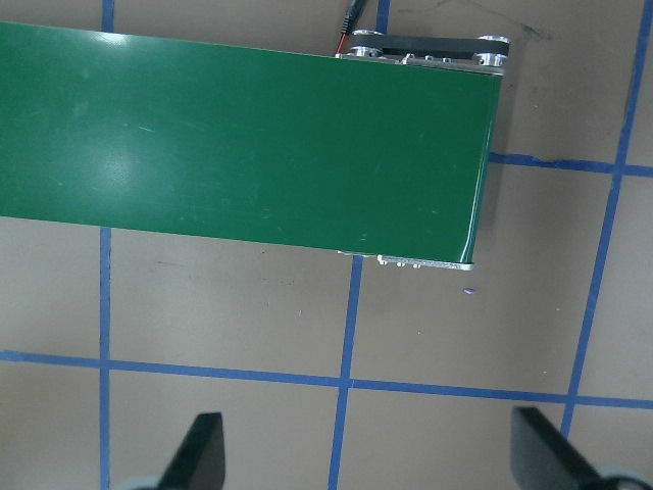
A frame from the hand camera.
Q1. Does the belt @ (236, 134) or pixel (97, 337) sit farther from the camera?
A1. Pixel (97, 337)

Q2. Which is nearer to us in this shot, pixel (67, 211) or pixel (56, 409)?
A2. Pixel (67, 211)

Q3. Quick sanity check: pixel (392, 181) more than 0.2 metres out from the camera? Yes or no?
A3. Yes

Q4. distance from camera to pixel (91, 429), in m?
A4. 0.492 metres

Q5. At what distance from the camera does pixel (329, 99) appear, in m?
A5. 0.365 metres

